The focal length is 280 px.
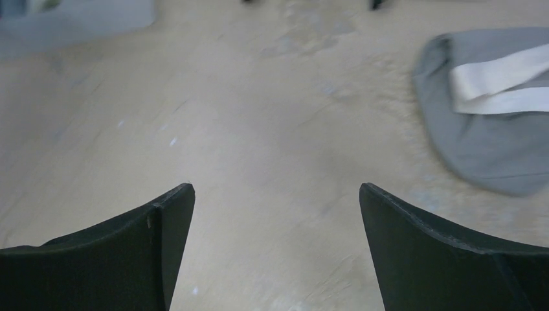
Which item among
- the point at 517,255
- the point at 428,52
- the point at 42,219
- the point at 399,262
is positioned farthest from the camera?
the point at 42,219

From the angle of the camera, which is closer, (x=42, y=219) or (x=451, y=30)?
(x=451, y=30)

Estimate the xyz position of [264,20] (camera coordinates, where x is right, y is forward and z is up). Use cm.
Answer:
(-1.8, 33.1, 16.5)

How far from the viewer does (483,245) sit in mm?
67

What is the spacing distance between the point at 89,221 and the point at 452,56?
44.4cm

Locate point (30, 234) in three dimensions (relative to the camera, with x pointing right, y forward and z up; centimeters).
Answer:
(-29.3, 32.6, -8.7)

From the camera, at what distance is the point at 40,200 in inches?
12.99

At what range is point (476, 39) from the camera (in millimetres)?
300

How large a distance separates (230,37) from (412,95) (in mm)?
217

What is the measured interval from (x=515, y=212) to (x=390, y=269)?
25.1 cm

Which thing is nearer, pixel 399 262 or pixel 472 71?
pixel 399 262

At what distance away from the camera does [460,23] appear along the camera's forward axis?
305 mm

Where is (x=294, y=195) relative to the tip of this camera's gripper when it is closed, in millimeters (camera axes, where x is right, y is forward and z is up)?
(18, 149, -22)

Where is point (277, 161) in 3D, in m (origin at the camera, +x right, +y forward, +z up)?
(-0.003, 0.306, -0.001)

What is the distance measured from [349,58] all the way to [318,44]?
0.130 feet

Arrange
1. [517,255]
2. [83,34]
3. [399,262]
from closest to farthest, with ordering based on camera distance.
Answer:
1. [517,255]
2. [399,262]
3. [83,34]

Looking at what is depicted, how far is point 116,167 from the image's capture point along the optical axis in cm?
32.5

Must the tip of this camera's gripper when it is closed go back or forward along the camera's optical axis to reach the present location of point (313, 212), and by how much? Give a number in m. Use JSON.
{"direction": "forward", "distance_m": 0.145}

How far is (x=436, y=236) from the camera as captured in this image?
0.258ft

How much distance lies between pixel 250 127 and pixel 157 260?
0.731 ft

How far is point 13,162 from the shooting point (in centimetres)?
34.1

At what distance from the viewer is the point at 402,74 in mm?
304

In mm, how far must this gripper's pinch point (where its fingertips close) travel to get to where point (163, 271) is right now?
66

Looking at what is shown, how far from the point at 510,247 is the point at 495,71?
299mm

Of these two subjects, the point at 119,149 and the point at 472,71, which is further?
the point at 119,149

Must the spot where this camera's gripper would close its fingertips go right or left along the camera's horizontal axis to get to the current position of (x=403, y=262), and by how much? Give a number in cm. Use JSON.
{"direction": "right", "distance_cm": 4.5}

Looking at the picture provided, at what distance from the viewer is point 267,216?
0.299 meters
